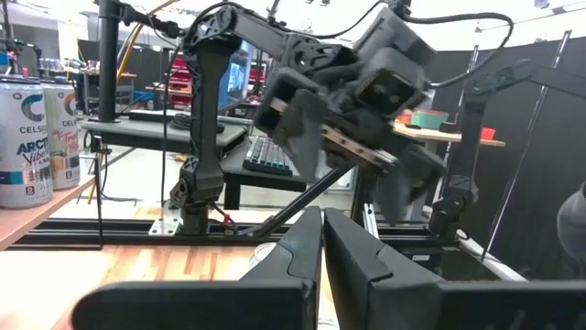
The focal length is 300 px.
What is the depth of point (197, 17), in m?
0.48
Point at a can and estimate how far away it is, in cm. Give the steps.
Pixel: (25, 159)
Endpoints: (26, 79), (26, 207)
Size in pixels = 207 - 79 = 128 px
Physical size: about 15.7 cm
Distance = focal length * physical size / size in pixels = 300 * 15.7 / 128 = 36.8 cm
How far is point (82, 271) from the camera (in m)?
0.49
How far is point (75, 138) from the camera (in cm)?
43.9
